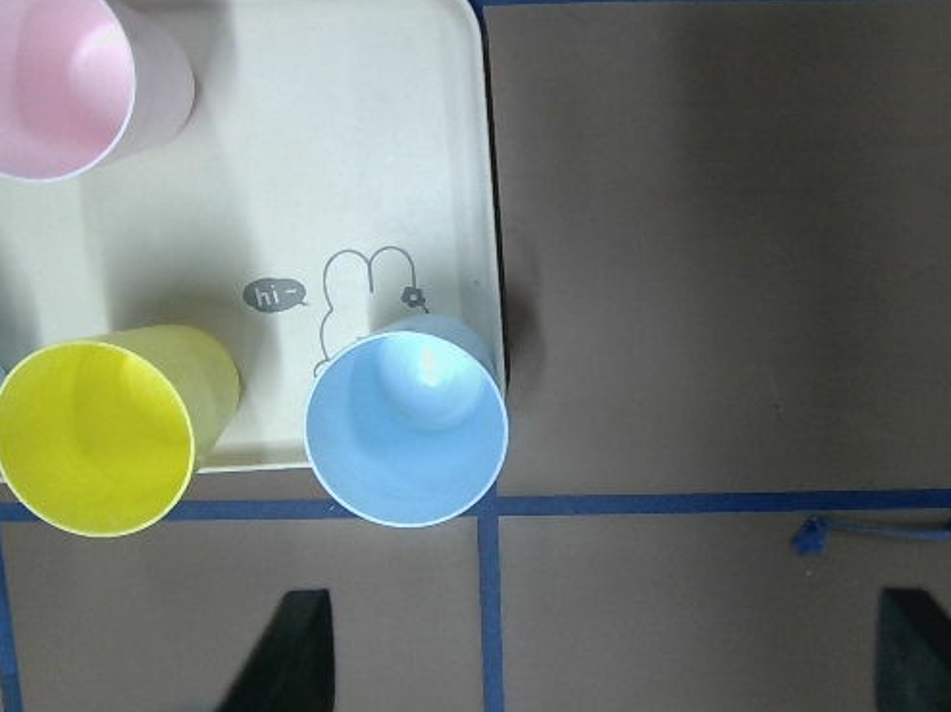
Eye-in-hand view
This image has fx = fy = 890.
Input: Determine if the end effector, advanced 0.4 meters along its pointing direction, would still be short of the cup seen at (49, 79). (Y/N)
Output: N
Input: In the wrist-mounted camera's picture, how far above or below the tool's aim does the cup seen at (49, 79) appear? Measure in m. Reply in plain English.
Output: In the gripper's frame, the cup seen at (49, 79)'s up/down displacement from the approach line is 0.118 meters up.
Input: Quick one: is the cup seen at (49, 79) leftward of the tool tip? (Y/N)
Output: Y
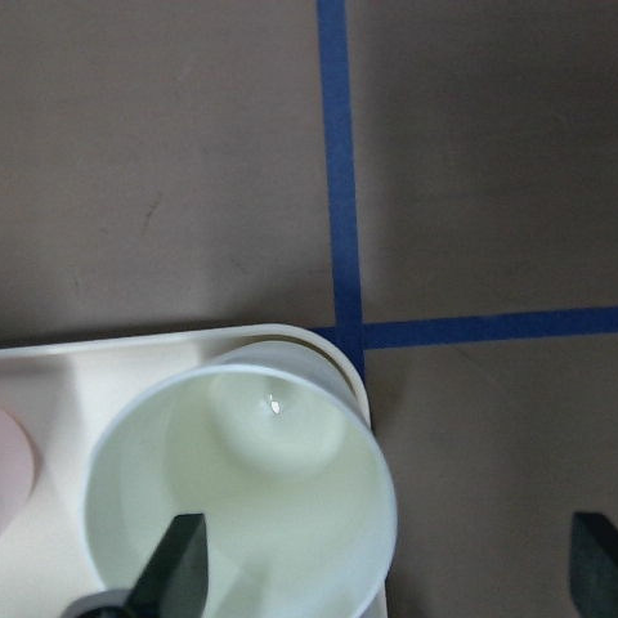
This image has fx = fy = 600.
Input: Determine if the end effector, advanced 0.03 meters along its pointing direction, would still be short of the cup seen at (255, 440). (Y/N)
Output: Y
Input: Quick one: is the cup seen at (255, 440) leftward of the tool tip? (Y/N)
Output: Y
